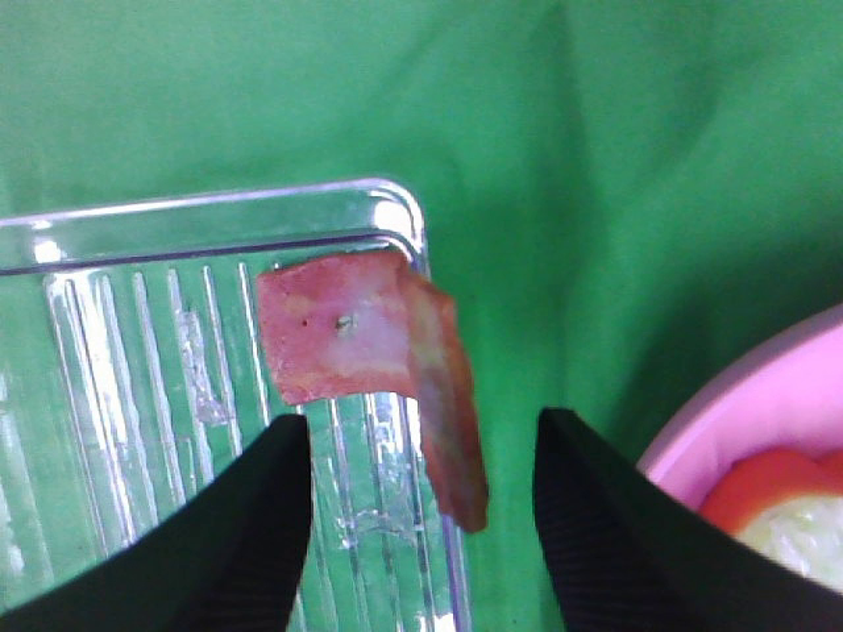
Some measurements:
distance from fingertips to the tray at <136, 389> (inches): 5.0
